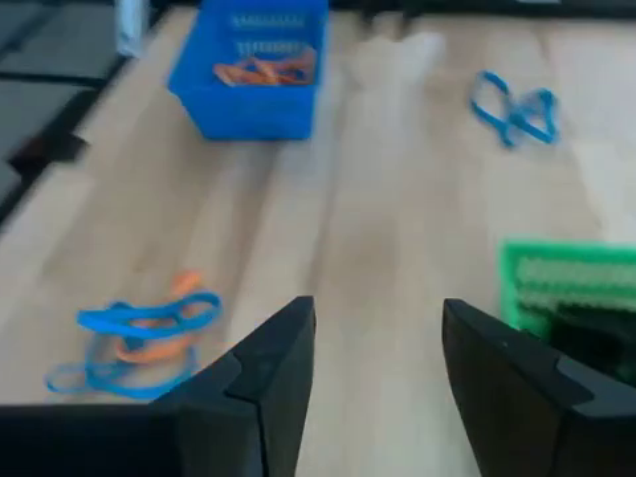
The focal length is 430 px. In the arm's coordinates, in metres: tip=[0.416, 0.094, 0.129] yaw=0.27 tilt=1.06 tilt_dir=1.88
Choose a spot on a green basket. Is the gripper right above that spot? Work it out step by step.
Green basket: pixel (591, 273)
Spot straight below the gripper: (379, 452)
Offset right in the picture ≈ 0.115 m
Offset up in the picture ≈ 0.076 m
Picture right, in the arm's axes = (cos(yaw), sin(yaw)) = (cos(0.27), sin(0.27)) = (0.964, 0.267)
Picture up, in the arm's axes = (-sin(yaw), cos(yaw)) = (-0.267, 0.964)
Move = offset right × picture right + offset up × picture up = 0.115 × (0.964, 0.267) + 0.076 × (-0.267, 0.964) = (0.091, 0.104) m
New position = tip + move = (0.416, 0.094) + (0.091, 0.104) = (0.507, 0.198) m
Distance to move = √(0.091² + 0.104²) = 0.138 m
Lined up (within 0.02 m)? 0.138 ≥ 0.02, so no
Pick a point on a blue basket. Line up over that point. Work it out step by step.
Blue basket: pixel (264, 28)
Spot straight below the gripper: (379, 452)
Offset right in the picture ≈ -0.093 m
Offset up in the picture ≈ 0.366 m
Picture right, in the arm's axes = (cos(yaw), sin(yaw)) = (cos(0.27), sin(0.27)) = (0.964, 0.267)
Picture up, in the arm's axes = (-sin(yaw), cos(yaw)) = (-0.267, 0.964)
Move = offset right × picture right + offset up × picture up = -0.093 × (0.964, 0.267) + 0.366 × (-0.267, 0.964) = (-0.187, 0.328) m
New position = tip + move = (0.416, 0.094) + (-0.187, 0.328) = (0.229, 0.422) m
Distance to move = √((-0.187)² + 0.328²) = 0.378 m
Lined up already (within 0.02 m)? 0.378 ≥ 0.02, so no
